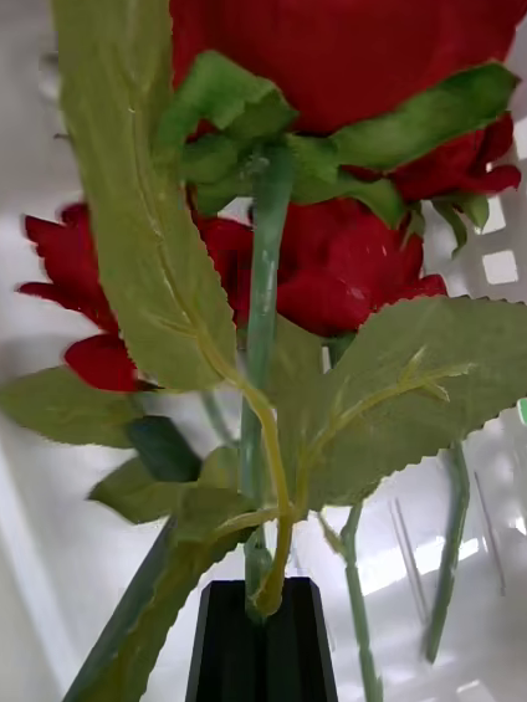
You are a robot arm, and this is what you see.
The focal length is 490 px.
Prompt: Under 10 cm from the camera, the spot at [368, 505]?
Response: no

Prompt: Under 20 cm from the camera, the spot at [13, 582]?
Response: no

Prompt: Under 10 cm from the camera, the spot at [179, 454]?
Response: no

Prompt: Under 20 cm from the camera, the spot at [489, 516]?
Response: no

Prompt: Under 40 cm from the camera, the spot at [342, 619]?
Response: yes

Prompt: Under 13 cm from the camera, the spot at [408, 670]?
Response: no

